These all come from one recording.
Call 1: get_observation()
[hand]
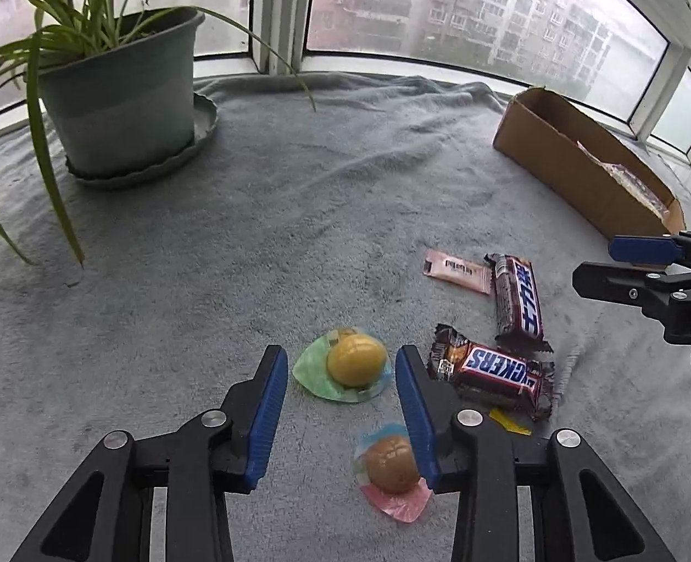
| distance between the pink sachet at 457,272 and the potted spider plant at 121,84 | 25.1 centimeters |
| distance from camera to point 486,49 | 39.6 centimeters |
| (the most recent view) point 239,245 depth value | 20.2 centimeters |
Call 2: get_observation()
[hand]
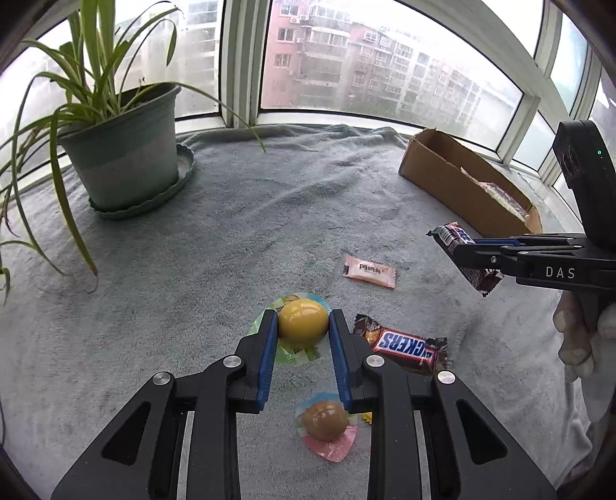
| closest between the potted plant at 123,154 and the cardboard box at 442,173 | the potted plant |
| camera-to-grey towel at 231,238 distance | 20.4 centimeters |
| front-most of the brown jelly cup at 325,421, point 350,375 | point 350,375 |
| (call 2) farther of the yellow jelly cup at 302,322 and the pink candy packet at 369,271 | the pink candy packet |
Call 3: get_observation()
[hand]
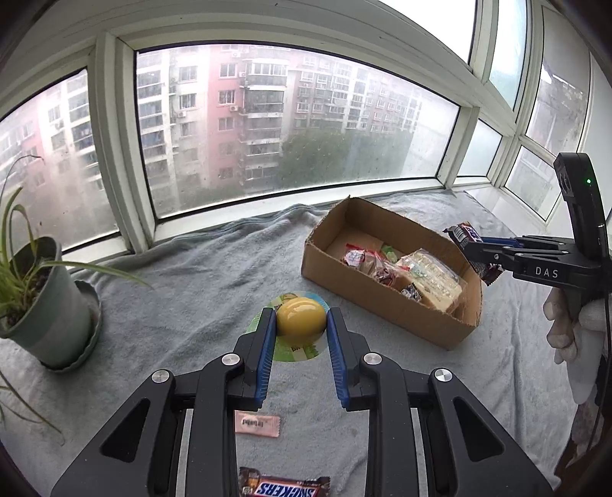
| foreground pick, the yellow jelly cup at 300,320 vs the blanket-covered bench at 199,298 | the yellow jelly cup |
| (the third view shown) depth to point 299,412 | 19.5 centimeters |
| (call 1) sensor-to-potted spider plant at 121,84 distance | 14.9 centimeters |
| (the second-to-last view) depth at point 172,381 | 6.3 centimeters |
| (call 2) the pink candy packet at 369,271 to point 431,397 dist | 14.2 centimeters |
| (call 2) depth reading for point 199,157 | 28.1 centimeters |
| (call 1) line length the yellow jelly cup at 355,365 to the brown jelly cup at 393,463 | 5.0 centimeters |
